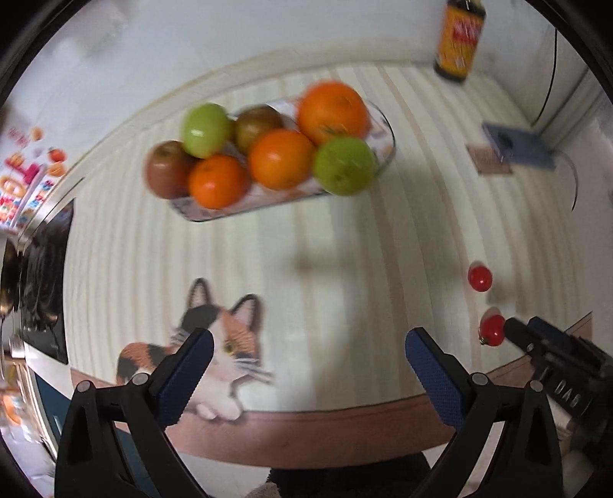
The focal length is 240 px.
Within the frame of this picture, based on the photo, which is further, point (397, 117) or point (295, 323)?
point (397, 117)

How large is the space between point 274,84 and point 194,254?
0.298 m

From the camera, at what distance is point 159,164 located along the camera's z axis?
0.196 m

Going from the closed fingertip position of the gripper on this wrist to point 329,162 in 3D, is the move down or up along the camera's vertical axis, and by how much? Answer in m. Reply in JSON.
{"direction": "up", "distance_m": 0.112}

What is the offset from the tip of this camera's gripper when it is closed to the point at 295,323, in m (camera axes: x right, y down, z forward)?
(-0.012, 0.027, 0.092)

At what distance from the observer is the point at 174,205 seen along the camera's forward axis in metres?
0.243

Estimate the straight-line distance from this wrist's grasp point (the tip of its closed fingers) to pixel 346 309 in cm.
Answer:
9.6

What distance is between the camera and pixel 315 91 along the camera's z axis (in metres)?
0.189

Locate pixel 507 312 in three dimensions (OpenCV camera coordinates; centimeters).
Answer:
(22.2, 5.8, 18.8)

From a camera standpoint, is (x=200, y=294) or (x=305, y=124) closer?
(x=305, y=124)

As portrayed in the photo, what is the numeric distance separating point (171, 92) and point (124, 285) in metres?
0.345

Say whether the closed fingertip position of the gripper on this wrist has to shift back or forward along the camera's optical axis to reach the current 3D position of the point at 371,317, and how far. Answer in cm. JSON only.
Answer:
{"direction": "forward", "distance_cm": 8.3}

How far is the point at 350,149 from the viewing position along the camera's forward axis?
17.2 centimetres

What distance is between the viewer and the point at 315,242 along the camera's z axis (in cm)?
23.7

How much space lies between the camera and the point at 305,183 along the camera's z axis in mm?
236

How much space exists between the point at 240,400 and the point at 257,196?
0.223 meters

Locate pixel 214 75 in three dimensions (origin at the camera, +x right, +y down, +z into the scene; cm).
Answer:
(-15.9, -31.3, 28.2)

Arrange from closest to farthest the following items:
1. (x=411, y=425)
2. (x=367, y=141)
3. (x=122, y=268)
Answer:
1. (x=411, y=425)
2. (x=367, y=141)
3. (x=122, y=268)

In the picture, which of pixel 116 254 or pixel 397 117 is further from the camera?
pixel 116 254

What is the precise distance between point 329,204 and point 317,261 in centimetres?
6.3

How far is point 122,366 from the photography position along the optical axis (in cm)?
24.1

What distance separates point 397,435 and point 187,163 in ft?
1.189

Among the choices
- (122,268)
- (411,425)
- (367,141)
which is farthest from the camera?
(122,268)

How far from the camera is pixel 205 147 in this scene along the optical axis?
196 millimetres

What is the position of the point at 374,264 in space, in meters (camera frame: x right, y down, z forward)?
(0.065, 0.004, 0.223)

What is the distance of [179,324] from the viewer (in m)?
0.241

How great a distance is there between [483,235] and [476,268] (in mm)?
50
